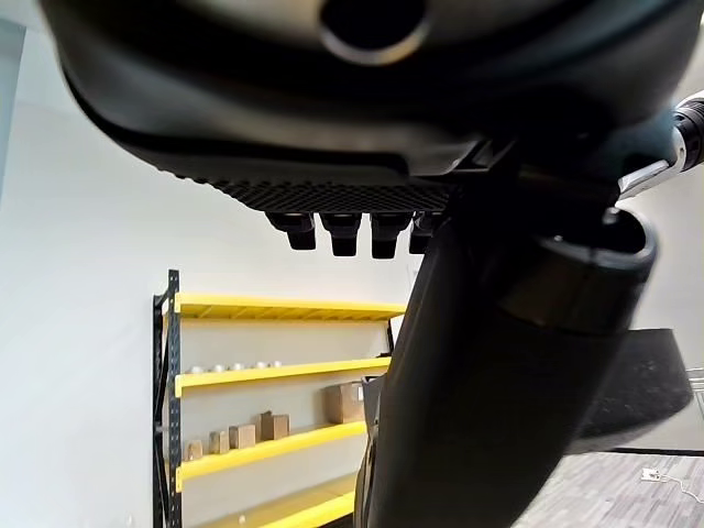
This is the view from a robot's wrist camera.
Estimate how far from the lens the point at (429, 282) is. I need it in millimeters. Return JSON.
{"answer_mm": 71}
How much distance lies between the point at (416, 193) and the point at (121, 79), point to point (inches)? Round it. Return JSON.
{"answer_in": 2}
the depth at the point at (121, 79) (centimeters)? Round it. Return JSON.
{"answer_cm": 5}
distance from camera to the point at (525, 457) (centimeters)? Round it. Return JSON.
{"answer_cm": 7}
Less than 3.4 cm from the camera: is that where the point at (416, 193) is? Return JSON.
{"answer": false}
